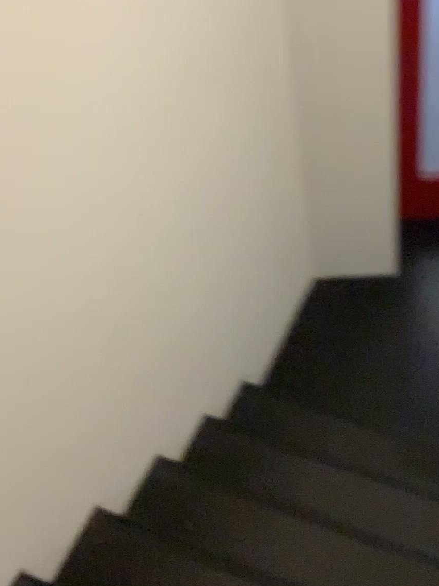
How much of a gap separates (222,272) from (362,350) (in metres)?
0.84

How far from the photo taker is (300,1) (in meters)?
2.68

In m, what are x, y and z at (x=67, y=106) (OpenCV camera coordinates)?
(-0.32, -0.40, 1.77)

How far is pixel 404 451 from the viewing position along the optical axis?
2.79m

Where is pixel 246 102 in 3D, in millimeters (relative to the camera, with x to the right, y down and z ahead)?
(85, -607, 2641)

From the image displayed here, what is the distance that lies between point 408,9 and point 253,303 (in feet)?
4.15

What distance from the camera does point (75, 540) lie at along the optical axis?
2209mm

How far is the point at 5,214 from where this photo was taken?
5.48 feet

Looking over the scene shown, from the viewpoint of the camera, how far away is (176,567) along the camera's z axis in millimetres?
2119

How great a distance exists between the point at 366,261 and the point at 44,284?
6.33 ft

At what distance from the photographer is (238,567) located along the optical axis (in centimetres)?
217

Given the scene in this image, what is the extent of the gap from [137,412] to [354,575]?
0.73 meters

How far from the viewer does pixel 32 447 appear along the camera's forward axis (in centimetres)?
196

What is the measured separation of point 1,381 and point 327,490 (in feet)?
3.75

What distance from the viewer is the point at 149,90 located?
81.3 inches

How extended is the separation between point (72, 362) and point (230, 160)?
3.01 ft

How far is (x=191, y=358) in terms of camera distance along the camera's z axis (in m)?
2.69

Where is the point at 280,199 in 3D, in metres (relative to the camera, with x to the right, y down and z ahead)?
(0.23, -0.35, 3.10)
